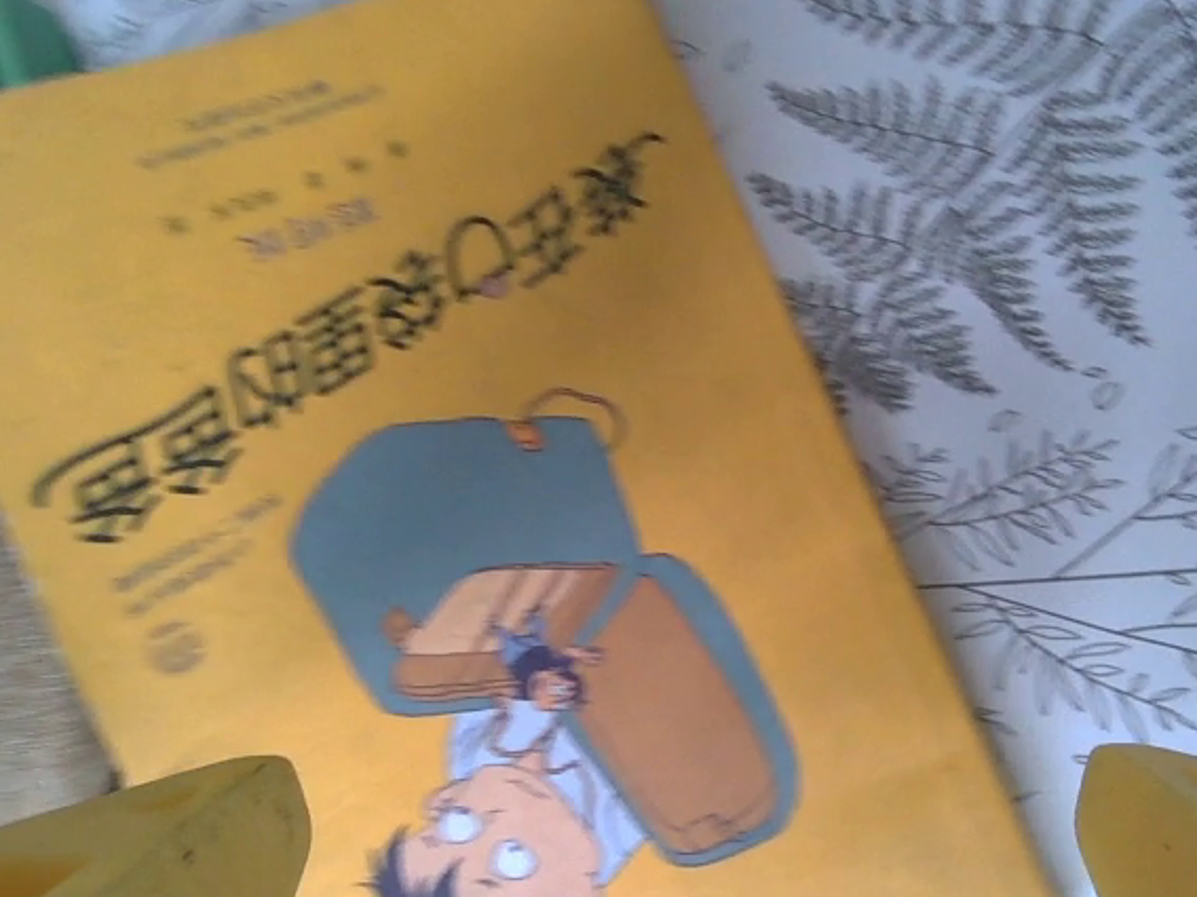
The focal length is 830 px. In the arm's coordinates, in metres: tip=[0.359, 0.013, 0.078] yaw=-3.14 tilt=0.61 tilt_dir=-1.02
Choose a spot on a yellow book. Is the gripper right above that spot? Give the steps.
Yellow book: pixel (425, 353)
Where the gripper would land: (793, 702)
Gap right in the picture ~ -0.065 m
Gap up in the picture ~ 0.064 m
Picture right, in the arm's axes = (cos(yaw), sin(yaw)) = (cos(-3.14), sin(-3.14)) = (-1.000, -0.002)
Picture up, in the arm's axes = (-sin(yaw), cos(yaw)) = (0.002, -1.000)
Move = gap right * picture right + gap up * picture up = -0.065 * (-1.000, -0.002) + 0.064 * (0.002, -1.000) = (0.065, -0.064) m
New position = tip + move = (0.359, 0.013) + (0.065, -0.064) = (0.424, -0.051) m
Distance to move = sqrt(0.065**2 + (-0.064)**2) = 0.091 m
Lined up (within 0.02 m)? 0.091 >= 0.02, so no
